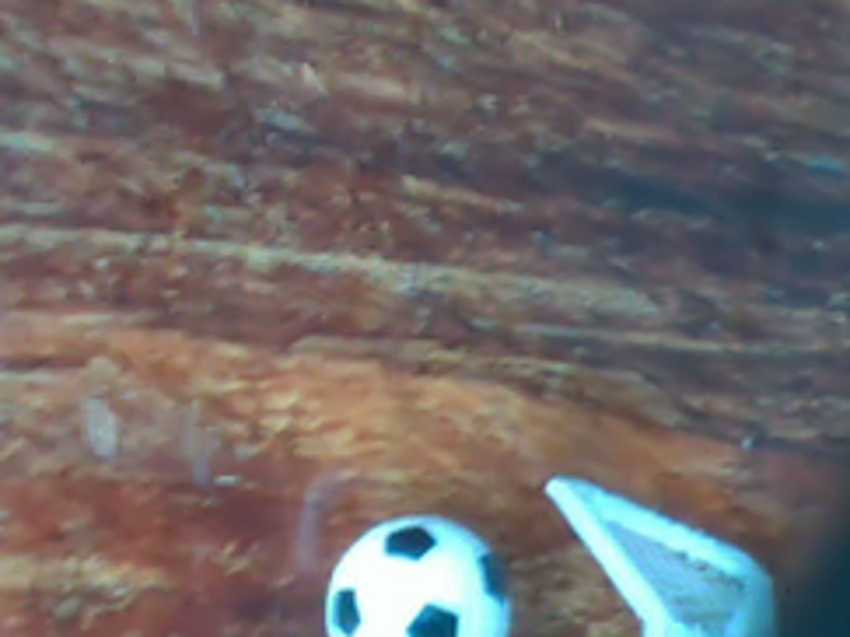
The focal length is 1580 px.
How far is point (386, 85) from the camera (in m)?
0.297
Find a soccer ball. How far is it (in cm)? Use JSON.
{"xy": [418, 589], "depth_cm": 29.6}
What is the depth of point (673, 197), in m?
0.319
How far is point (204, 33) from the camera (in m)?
0.285
